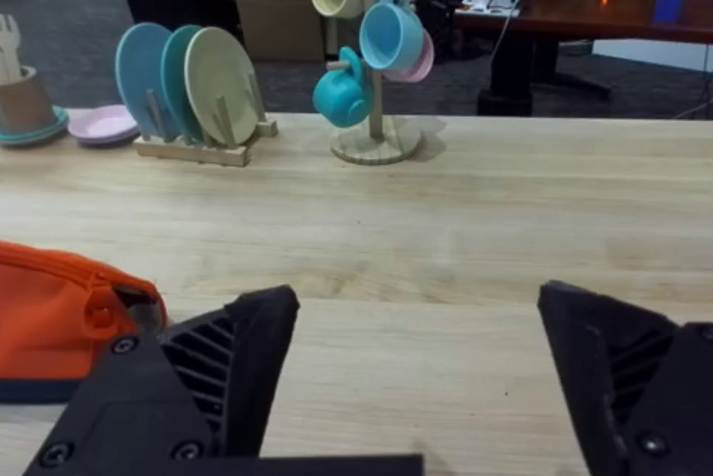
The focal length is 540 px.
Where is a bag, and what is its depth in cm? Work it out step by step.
Position in the image: (25, 319)
Endpoints: (47, 402), (53, 251)
Span in pixels = √((53 - 47)² + (402 - 251)²) = 151 px
Real span ≈ 9.5 cm
Distance from the camera = focal length × real span / span in pixels = 540 × 9.5 / 151 = 34.0 cm
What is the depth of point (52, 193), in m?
0.521
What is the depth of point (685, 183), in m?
0.523
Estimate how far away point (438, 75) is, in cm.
294.6
